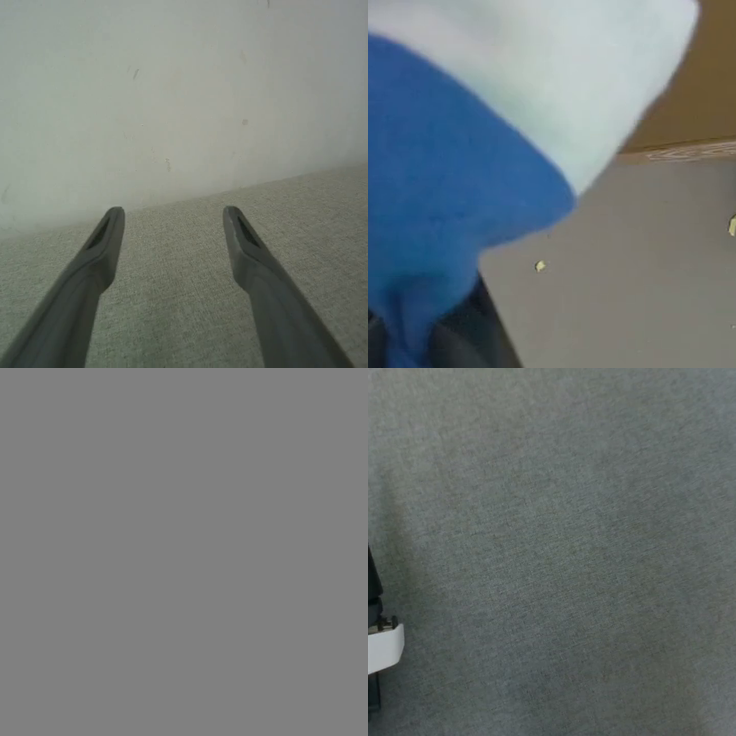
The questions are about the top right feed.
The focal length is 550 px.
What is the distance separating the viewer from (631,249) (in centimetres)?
79.2

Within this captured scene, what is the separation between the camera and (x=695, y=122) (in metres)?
0.558

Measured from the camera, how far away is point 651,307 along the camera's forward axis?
822mm

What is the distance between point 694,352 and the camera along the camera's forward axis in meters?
0.895

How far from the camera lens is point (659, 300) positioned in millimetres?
834

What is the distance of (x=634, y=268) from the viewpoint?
2.610ft

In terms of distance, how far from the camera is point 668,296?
0.853m

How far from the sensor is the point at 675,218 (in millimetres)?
879
